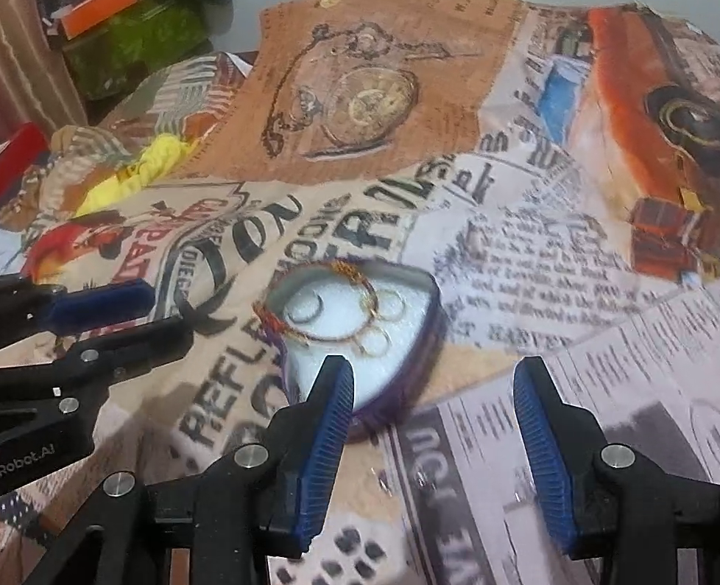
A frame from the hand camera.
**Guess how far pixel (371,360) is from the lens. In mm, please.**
234mm.

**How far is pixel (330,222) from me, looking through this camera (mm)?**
315mm.

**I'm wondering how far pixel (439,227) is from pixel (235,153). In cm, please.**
38.5cm.

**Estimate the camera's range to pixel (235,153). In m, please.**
0.577m.

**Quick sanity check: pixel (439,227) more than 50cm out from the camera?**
No.

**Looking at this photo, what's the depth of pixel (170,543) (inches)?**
2.9in.

